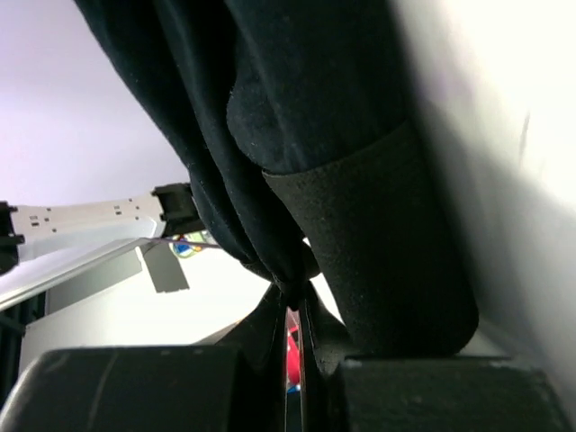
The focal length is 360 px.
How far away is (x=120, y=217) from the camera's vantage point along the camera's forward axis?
0.52m

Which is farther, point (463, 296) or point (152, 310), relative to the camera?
point (152, 310)

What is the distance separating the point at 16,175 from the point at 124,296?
1.35 m

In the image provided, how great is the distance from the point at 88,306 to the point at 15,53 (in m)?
1.69

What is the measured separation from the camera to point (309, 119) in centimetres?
6.1

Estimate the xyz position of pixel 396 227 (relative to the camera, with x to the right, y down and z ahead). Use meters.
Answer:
(0.018, 0.001, 0.064)

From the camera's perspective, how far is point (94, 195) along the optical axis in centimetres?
86.4

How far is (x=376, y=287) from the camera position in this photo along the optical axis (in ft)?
0.23

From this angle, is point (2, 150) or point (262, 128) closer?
point (262, 128)

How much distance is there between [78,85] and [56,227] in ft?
1.21

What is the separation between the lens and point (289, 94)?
0.06 m

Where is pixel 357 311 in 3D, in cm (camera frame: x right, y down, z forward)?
(1.4, 2.0, 7.7)

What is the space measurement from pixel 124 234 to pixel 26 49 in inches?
15.47

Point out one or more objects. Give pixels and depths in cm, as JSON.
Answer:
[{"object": "underwear", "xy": [297, 108], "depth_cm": 6.1}]

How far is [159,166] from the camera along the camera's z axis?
893mm

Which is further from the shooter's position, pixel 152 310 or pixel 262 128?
pixel 152 310

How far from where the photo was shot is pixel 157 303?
193.2 centimetres

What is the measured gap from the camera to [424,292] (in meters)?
0.07
